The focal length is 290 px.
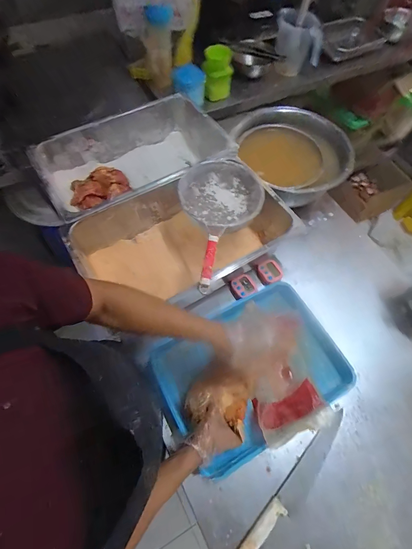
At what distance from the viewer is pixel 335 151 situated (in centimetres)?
94.0

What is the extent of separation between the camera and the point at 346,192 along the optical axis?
1.89m

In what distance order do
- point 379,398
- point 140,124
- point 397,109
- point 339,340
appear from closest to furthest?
point 379,398 → point 339,340 → point 140,124 → point 397,109

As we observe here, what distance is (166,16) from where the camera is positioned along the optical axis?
98.3 centimetres

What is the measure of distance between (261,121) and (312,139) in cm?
17.8

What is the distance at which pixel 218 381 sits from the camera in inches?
24.27

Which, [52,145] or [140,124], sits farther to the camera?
[140,124]

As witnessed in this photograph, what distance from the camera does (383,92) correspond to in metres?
1.58

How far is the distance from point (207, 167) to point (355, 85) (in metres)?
1.29

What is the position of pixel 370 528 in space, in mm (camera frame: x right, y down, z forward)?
(336, 520, 584)

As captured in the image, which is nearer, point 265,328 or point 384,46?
point 265,328

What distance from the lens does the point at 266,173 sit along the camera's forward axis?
97.0 centimetres

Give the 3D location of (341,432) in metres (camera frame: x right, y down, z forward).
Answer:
(0.309, 0.361, 0.653)

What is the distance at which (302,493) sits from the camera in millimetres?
602

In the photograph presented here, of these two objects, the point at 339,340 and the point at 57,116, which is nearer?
the point at 339,340

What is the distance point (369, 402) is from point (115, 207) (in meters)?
0.79

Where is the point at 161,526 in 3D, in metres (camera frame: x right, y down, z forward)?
(-0.181, 1.033, 1.169)

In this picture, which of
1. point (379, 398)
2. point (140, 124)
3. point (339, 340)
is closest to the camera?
point (379, 398)

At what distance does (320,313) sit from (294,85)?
101.9 centimetres

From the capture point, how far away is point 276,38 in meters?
1.14

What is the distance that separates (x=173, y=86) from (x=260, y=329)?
923mm

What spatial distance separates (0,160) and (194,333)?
0.88 m

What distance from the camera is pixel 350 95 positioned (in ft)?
5.22
